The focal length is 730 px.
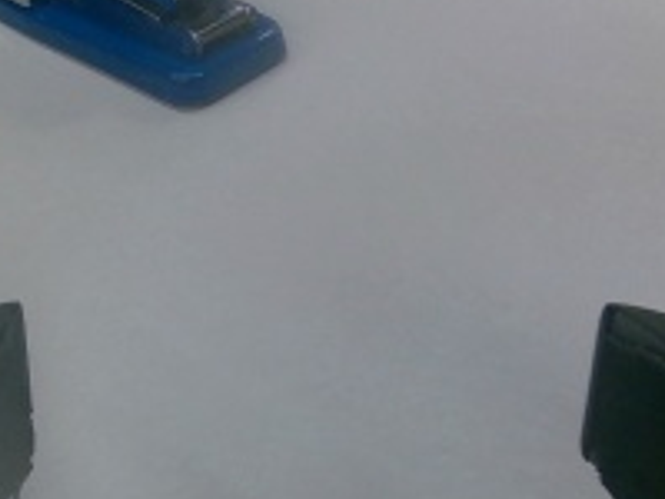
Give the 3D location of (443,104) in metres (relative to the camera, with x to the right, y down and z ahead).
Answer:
(0.033, -0.044, 0.233)

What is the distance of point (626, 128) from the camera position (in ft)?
0.74

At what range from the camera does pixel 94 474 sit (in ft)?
0.46

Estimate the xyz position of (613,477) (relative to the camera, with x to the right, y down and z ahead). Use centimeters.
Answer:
(3.5, 2.9, 9.5)

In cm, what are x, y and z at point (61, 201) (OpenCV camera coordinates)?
(-7.7, -1.4, 19.7)

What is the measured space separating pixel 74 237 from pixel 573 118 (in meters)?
0.15

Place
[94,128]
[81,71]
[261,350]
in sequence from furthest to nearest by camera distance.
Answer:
[81,71], [94,128], [261,350]

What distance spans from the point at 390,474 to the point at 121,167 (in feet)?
0.39

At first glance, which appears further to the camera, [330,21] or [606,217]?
[330,21]

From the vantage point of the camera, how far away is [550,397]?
0.16 m

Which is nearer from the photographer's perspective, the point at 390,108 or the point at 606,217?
the point at 606,217

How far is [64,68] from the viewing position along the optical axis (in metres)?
0.25

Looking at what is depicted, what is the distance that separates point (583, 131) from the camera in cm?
22.3

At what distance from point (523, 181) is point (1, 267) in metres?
0.14

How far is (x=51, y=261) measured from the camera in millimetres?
181

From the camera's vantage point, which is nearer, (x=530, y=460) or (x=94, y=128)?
(x=530, y=460)

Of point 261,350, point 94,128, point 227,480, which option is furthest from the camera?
point 94,128

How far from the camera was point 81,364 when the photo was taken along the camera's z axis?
0.16m

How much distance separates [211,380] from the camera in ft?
0.51

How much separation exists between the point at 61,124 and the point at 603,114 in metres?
0.17

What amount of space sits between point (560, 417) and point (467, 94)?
0.12 meters

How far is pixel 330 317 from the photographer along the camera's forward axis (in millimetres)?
170

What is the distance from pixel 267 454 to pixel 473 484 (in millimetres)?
40
